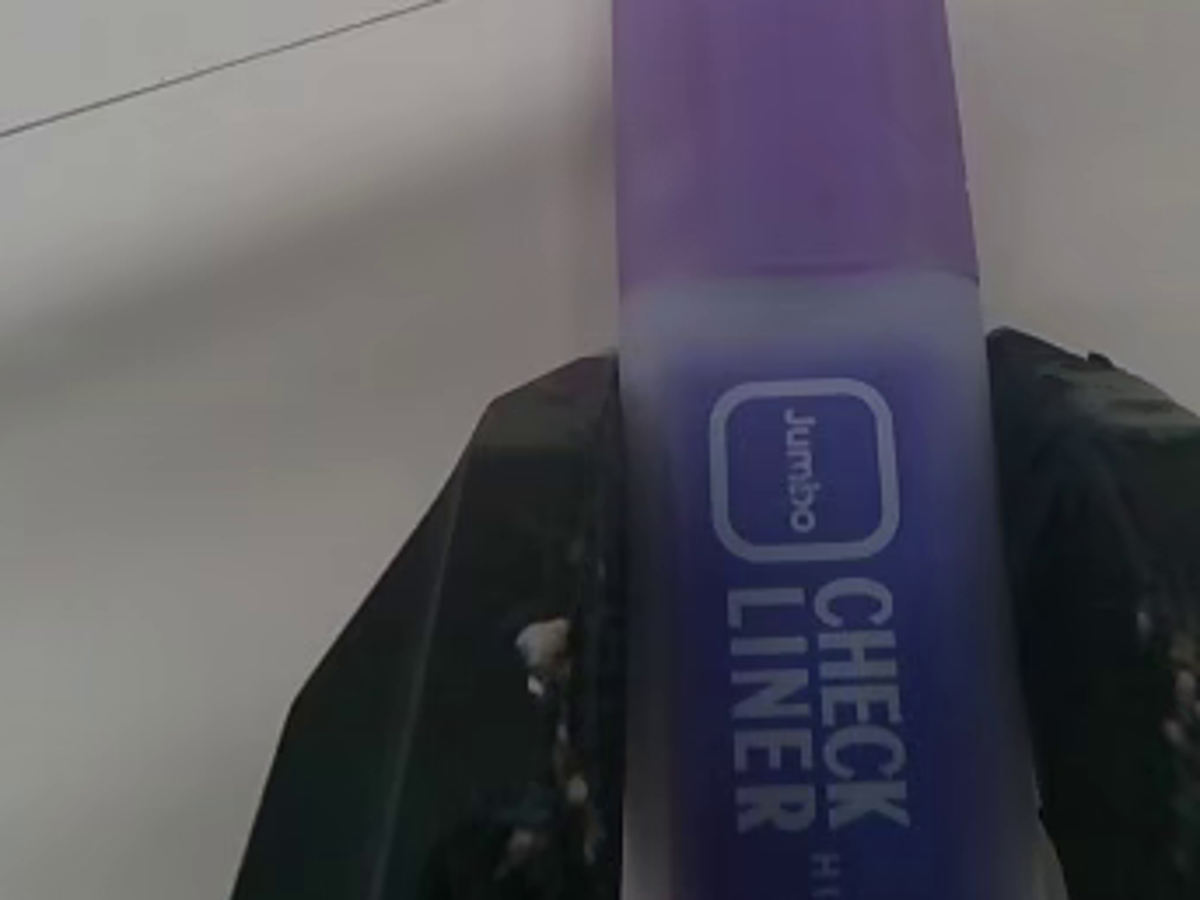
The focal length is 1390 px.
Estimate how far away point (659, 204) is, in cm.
9.3
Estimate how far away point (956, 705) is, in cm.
8.0
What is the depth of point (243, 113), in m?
0.120
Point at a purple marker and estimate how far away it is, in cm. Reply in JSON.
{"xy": [823, 670], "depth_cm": 8.0}
